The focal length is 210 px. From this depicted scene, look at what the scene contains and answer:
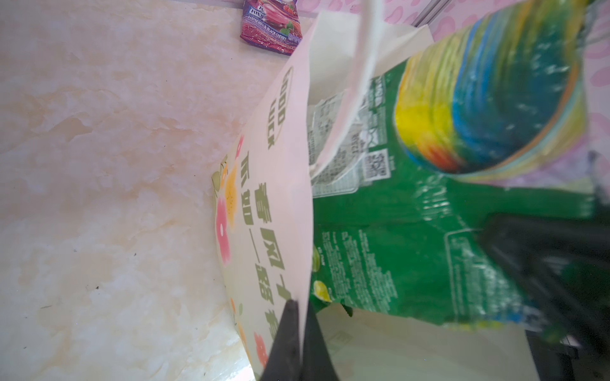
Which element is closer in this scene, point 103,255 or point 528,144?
point 528,144

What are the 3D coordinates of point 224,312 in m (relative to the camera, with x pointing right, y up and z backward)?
(-0.101, -0.157, -0.291)

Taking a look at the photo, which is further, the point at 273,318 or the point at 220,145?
the point at 220,145

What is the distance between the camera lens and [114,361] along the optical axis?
240mm

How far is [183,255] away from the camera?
291 millimetres

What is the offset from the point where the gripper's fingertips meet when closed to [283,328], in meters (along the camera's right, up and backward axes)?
(-0.005, 0.005, 0.020)

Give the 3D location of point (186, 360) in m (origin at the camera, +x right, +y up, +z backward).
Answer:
(-0.138, -0.197, -0.264)

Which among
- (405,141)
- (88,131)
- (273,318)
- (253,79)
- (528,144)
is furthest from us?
(253,79)

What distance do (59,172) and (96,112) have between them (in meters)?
0.087

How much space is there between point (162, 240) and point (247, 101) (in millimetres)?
253

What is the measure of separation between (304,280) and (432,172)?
0.065m

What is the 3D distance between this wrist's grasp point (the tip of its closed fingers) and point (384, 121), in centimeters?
8.9

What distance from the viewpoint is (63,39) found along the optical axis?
30.4 centimetres

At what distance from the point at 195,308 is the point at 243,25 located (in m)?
0.444

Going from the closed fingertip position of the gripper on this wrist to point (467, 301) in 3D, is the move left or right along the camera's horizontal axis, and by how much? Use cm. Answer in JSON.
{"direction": "right", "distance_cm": 7.1}

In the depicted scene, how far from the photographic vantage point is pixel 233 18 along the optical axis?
1.385 feet

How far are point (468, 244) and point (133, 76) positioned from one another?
0.439 metres

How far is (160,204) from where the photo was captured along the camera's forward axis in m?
0.296

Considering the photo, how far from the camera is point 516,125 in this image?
0.212 ft

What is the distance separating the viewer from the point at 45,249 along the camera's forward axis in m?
0.243

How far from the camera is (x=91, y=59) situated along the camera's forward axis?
0.310m

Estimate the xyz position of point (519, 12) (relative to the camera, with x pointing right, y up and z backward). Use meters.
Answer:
(0.065, 0.049, -0.062)

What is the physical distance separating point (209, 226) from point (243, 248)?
0.604ft

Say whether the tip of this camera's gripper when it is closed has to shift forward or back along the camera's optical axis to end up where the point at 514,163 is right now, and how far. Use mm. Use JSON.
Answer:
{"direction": "back", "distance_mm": 26}

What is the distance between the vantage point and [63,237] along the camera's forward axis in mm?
251

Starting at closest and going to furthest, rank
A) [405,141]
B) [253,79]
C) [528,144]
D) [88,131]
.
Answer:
[528,144], [405,141], [88,131], [253,79]

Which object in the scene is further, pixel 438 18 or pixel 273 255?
pixel 438 18
